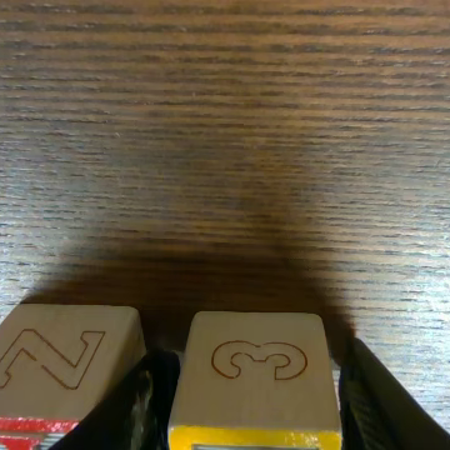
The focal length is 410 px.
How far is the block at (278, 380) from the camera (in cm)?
7.7
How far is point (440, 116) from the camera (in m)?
0.07
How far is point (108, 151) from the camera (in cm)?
7.7
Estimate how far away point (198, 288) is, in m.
0.09
